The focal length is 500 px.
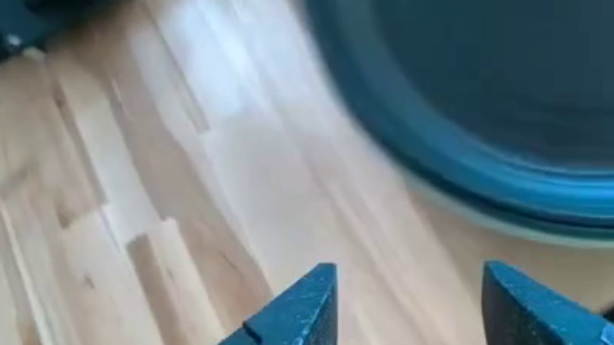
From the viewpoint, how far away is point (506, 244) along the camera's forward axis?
31.4 cm

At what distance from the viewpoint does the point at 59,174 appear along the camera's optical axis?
437mm

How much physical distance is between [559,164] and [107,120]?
38.2cm

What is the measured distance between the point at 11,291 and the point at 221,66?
0.796ft

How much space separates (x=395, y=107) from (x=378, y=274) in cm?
19.6

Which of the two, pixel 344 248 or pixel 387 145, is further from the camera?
pixel 344 248

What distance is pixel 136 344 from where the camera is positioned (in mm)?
371

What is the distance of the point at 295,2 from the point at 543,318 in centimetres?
38.5

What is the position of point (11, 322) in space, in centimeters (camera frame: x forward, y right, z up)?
(40.7, -22.6, -11.7)

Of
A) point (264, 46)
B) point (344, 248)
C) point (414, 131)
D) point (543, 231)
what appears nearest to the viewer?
point (543, 231)

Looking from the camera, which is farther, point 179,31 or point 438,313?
point 179,31

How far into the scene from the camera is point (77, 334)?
1.270 ft

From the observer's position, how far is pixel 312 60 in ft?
1.31

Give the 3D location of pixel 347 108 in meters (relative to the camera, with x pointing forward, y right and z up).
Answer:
(0.163, 0.014, 0.021)

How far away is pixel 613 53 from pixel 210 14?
0.35 m

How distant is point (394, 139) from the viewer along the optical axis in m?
0.15

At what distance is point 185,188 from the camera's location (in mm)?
398

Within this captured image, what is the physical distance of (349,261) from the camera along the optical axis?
0.34 m

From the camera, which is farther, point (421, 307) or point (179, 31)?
point (179, 31)

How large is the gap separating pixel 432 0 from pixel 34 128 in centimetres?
39.7

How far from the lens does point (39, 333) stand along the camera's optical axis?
39.8cm

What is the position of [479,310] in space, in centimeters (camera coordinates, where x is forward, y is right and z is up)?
(30.7, 11.1, -8.9)

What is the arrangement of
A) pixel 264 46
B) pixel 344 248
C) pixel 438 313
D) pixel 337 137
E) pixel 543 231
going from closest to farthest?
pixel 543 231 → pixel 438 313 → pixel 344 248 → pixel 337 137 → pixel 264 46
